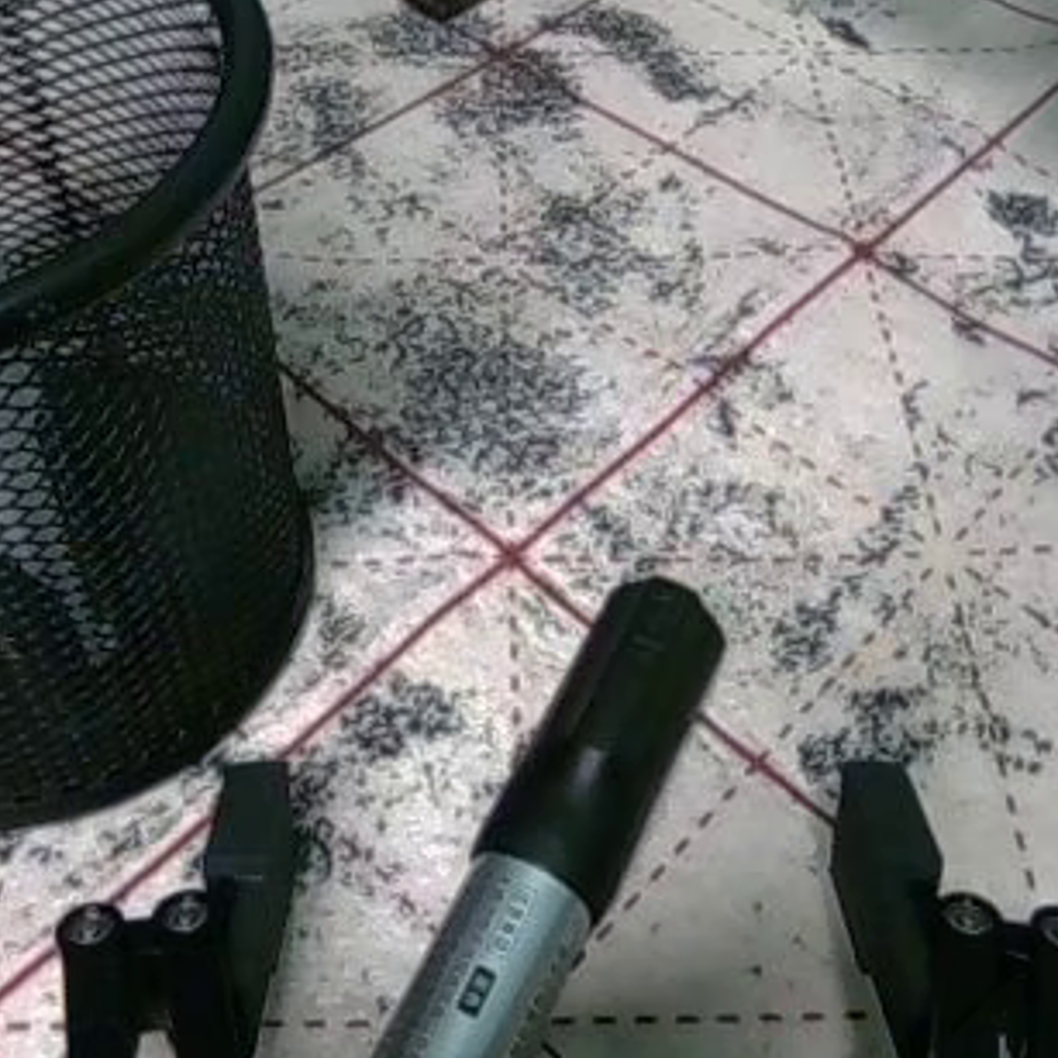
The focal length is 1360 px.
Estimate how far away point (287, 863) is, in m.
0.15
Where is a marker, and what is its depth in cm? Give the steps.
Location: (566, 821)
Endpoints: (482, 828), (615, 895)
Apparent size = sqrt((615 - 482)**2 + (895 - 828)**2) = 149 px
True size ~ 1.8 cm
Distance = focal length * true size / apparent size = 1360 * 1.8 / 149 = 16.4 cm
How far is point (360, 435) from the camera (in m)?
0.23
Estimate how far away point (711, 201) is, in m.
0.28
